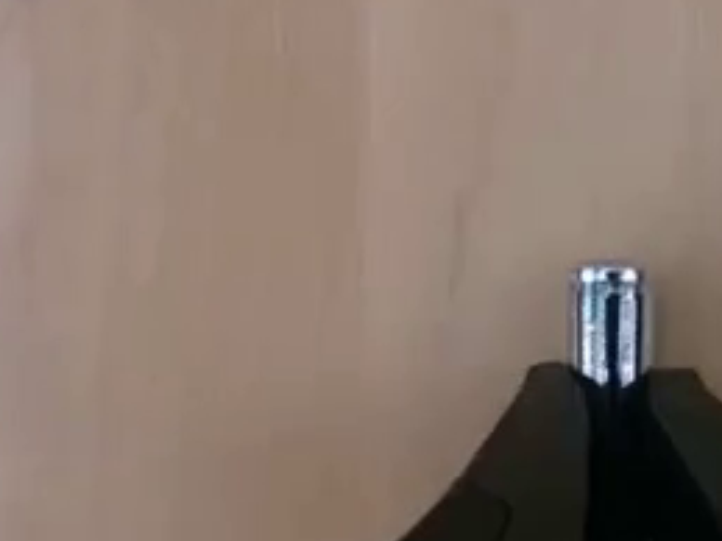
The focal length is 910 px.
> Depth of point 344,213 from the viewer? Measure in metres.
0.093 m from the camera.
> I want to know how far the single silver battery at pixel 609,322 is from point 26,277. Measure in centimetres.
It comes to 6.2 cm.
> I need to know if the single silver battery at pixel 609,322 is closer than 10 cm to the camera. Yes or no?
yes
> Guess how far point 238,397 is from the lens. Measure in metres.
Looks like 0.097 m.
